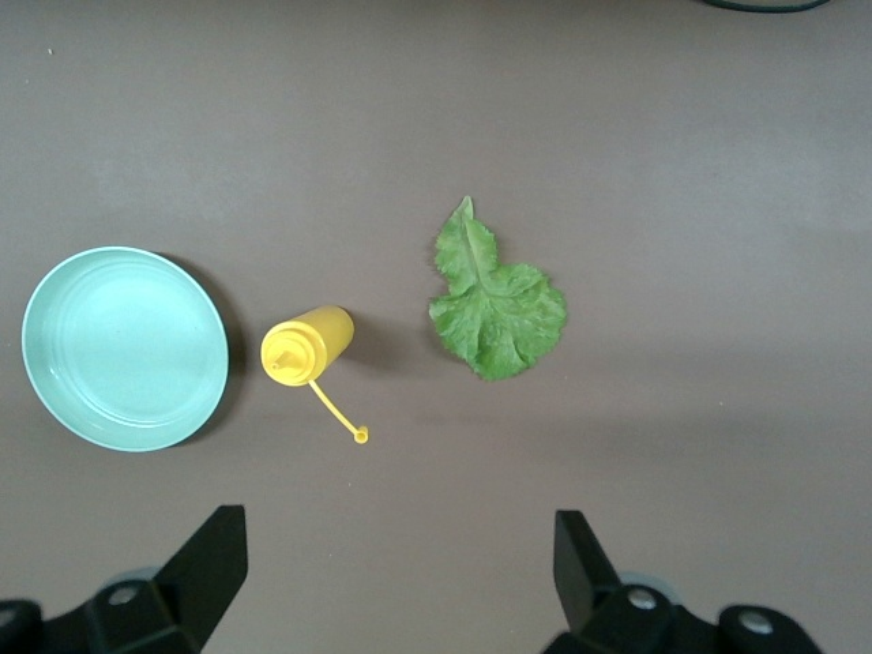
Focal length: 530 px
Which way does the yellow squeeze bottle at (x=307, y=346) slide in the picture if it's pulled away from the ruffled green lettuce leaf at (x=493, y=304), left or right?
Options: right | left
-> left
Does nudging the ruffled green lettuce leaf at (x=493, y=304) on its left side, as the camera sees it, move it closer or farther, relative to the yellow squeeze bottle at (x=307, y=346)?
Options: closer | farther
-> farther
